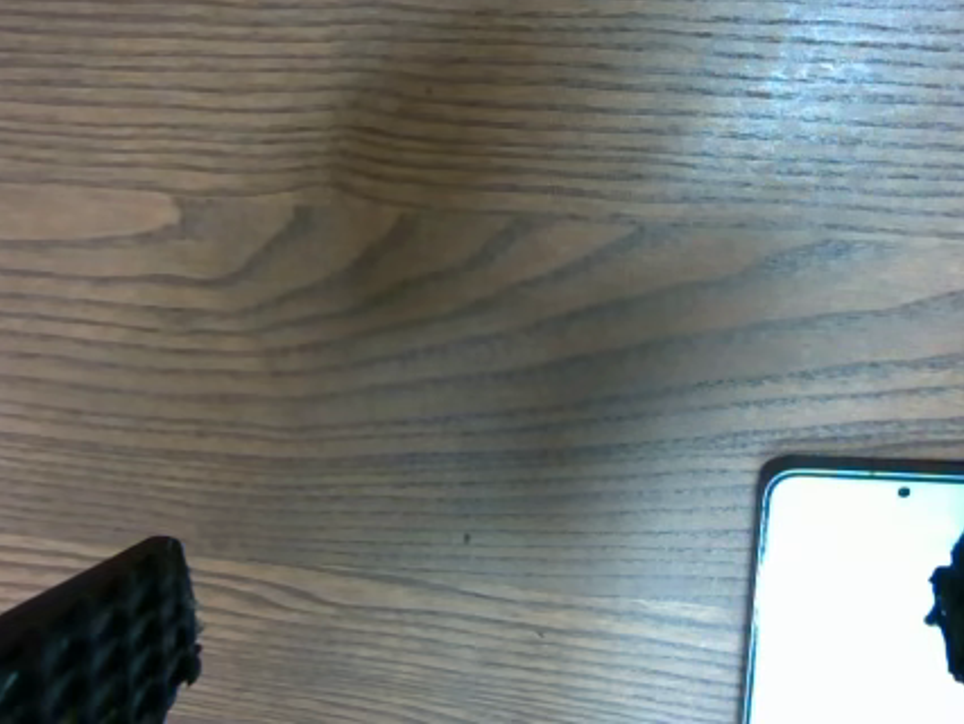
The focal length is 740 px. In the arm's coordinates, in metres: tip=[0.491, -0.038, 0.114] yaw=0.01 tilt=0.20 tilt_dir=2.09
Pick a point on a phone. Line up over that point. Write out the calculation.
Phone: pixel (867, 519)
Where the gripper would land: (588, 323)
Offset right in the picture ≈ 0.082 m
Offset up in the picture ≈ -0.055 m
Picture right, in the arm's axes = (cos(yaw), sin(yaw)) = (cos(0.01), sin(0.01)) = (1.000, 0.010)
Picture up, in the arm's axes = (-sin(yaw), cos(yaw)) = (-0.010, 1.000)
Move = offset right * picture right + offset up * picture up = 0.082 * (1.000, 0.010) + (-0.055) * (-0.010, 1.000) = (0.083, -0.054) m
New position = tip + move = (0.491, -0.038) + (0.083, -0.054) = (0.574, -0.092) m
Length of the move = sqrt(0.083^2 + (-0.054)^2) = 0.099 m
Already lined up (within 0.02 m)? 0.099 >= 0.02, so no
